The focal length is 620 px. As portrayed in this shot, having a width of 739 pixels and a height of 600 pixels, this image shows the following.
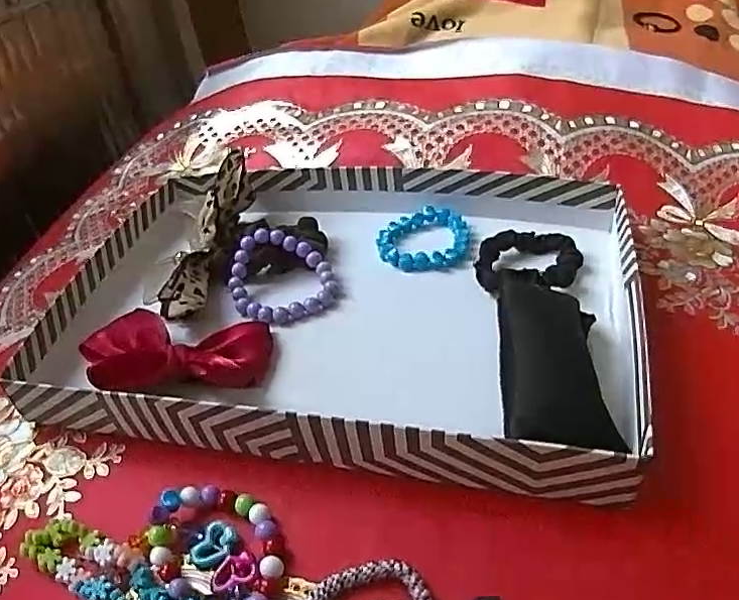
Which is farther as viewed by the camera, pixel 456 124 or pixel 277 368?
pixel 456 124

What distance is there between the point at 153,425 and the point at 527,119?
0.369m

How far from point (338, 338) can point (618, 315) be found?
0.511ft

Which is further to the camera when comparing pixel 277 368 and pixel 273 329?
pixel 273 329

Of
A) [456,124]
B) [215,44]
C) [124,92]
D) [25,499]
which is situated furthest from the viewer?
[215,44]

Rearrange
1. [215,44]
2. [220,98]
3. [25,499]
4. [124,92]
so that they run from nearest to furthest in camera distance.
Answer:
1. [25,499]
2. [220,98]
3. [124,92]
4. [215,44]

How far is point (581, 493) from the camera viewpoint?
23.5 centimetres

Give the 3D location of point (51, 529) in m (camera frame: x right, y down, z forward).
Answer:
(-0.151, 0.102, 0.252)

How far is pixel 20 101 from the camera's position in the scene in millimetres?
603

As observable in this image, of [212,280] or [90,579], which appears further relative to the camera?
[212,280]

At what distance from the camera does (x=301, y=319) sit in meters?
0.357

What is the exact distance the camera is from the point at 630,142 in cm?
45.9

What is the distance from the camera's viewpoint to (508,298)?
30.4cm

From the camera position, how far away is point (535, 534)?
0.768 feet

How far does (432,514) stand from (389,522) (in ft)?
0.060

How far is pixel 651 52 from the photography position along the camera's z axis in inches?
19.36

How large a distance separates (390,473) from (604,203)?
0.788 feet

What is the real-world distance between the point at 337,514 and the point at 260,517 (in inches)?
1.30

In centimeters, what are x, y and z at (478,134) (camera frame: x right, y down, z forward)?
(8.6, -13.5, 48.5)

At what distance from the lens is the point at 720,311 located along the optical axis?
1.091 feet

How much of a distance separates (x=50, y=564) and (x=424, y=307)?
238 mm

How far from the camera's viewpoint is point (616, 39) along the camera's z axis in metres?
0.512

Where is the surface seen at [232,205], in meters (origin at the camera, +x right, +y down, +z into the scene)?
(-0.092, -0.068, 0.421)
